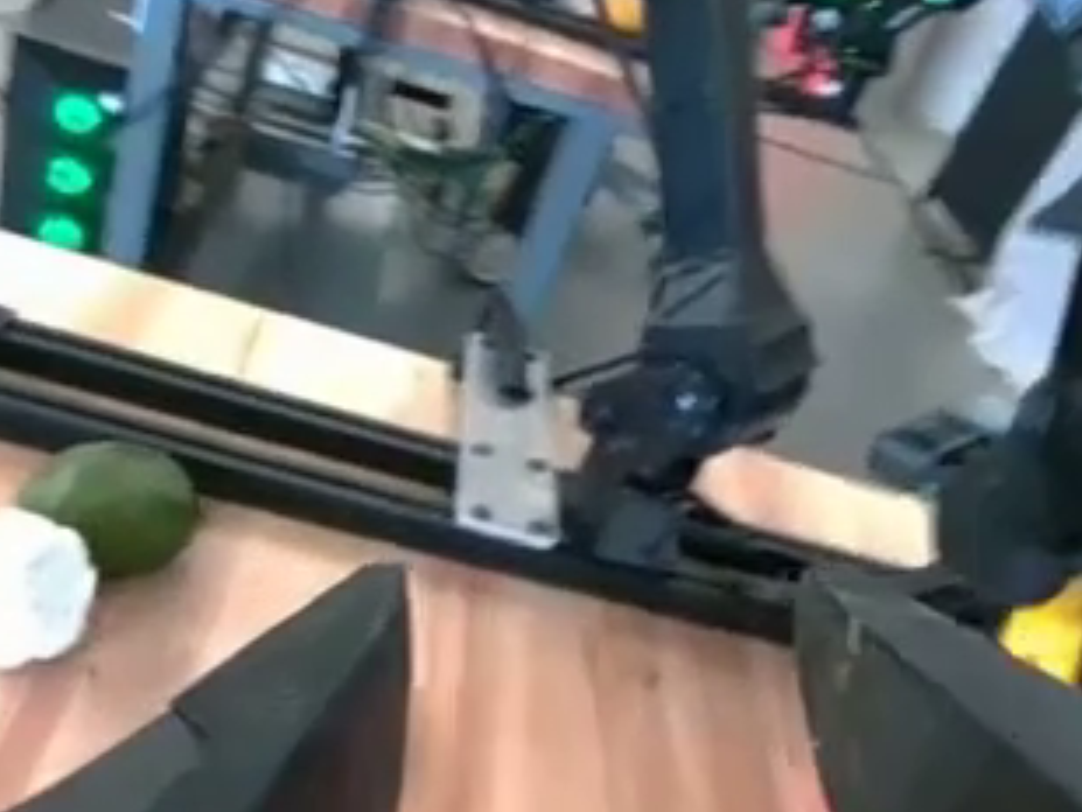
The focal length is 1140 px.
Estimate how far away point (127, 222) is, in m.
1.679
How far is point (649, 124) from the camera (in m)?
0.503
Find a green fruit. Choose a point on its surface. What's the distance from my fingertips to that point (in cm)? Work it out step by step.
Where the fingertips would meet: at (620, 624), depth ≈ 11.0 cm
Green fruit: at (113, 488), depth ≈ 46.1 cm
Ahead = object depth - fingertip depth = 46.1 - 11.0 = 35.1 cm
Right of the fingertips ≈ -17.3 cm
Down from the fingertips ≈ 0.6 cm
Total distance = √(ahead² + right² + down²) = √(35.1² + (-17.3)² + 0.6²) = 39.1 cm
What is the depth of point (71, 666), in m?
0.436
